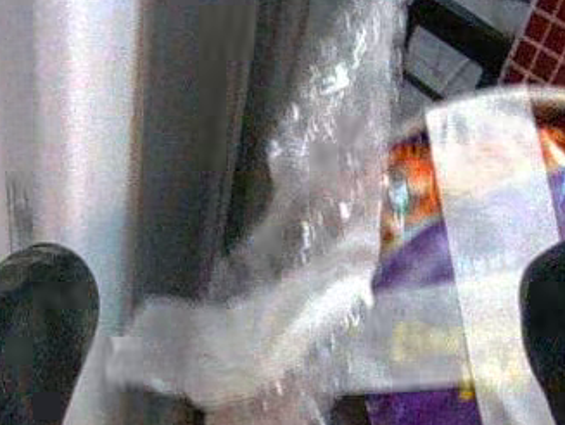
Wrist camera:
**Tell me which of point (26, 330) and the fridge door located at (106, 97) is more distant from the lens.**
I think the fridge door located at (106, 97).

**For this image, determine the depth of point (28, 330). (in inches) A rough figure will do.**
The depth is 3 inches.

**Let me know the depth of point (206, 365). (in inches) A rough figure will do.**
About 7 inches.

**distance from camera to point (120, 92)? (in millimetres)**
Roughly 161 millimetres from the viewpoint.

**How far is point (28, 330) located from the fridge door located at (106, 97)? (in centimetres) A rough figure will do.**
Best guess: 9 centimetres.

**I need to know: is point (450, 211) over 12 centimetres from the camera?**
Yes

